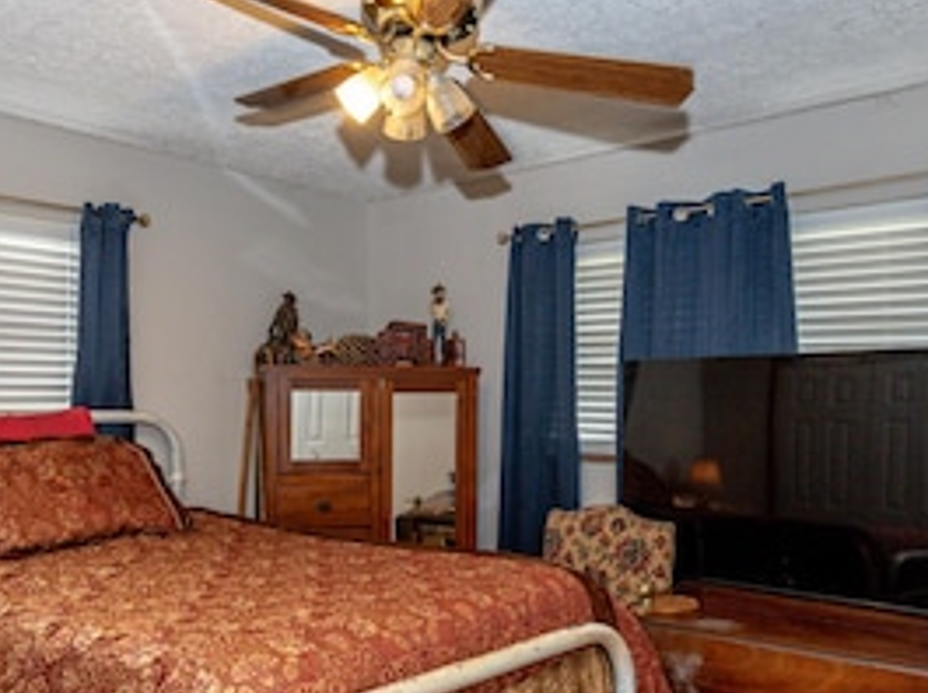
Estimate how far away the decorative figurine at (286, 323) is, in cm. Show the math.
Endpoints: (293, 291), (260, 366)
Actual size ≈ 36.8 cm
Size in pixels = sqrt((293 - 260)^2 + (366 - 291)^2) = 82 px
Focal length ≈ 910 px
Depth = focal length * actual size / size in pixels = 910 * 36.8 / 82 = 408.4 cm
